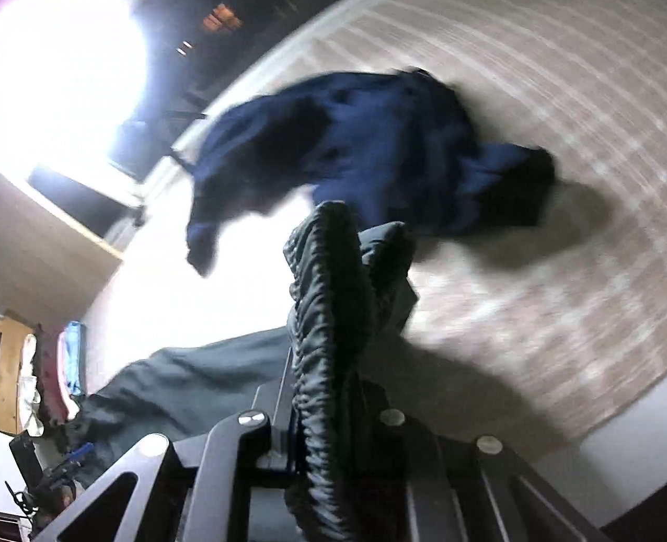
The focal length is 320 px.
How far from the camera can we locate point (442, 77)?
0.974 feet

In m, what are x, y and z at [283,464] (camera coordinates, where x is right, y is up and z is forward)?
(-0.011, -0.046, 0.066)

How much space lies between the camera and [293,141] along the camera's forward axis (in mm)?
324

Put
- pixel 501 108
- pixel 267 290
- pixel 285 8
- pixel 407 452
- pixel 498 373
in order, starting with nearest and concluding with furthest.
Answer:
1. pixel 407 452
2. pixel 498 373
3. pixel 501 108
4. pixel 267 290
5. pixel 285 8

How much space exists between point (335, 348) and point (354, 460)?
1.18 inches

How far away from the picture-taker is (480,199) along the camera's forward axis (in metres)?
0.190

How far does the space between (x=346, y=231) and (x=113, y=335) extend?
66.0cm

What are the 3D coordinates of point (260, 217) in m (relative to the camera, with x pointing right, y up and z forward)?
(-0.088, 0.064, 0.375)

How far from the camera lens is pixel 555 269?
186 millimetres

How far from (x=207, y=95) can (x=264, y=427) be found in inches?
25.26

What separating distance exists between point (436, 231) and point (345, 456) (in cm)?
17.8

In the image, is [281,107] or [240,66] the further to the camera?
[240,66]

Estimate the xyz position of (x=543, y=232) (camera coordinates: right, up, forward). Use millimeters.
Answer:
(154, 28, 198)

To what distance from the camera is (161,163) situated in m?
0.625

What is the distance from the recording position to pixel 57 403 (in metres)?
0.527

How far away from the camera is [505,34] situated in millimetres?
267

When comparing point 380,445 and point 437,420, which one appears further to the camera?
point 437,420

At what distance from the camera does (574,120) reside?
0.200 m

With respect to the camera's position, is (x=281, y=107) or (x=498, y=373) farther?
(x=281, y=107)

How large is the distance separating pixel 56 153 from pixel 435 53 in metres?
0.722

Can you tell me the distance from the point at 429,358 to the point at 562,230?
5.41 inches

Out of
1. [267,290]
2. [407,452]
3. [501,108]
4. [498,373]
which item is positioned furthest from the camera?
[267,290]

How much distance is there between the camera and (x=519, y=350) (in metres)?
0.185
